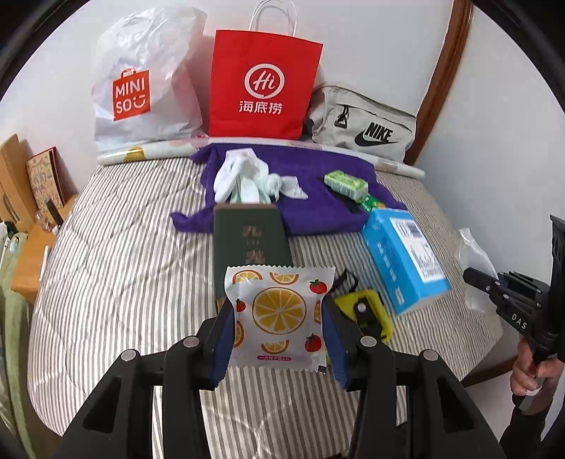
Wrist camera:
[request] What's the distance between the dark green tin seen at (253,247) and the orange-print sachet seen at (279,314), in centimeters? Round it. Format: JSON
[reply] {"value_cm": 11}
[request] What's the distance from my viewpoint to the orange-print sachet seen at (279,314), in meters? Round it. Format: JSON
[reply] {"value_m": 0.11}
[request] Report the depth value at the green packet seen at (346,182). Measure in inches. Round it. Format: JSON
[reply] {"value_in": 14}
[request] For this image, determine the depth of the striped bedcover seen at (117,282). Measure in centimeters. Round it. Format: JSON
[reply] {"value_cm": 22}
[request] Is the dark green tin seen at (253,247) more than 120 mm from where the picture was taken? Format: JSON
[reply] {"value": true}
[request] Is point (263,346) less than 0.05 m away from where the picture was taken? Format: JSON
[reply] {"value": false}
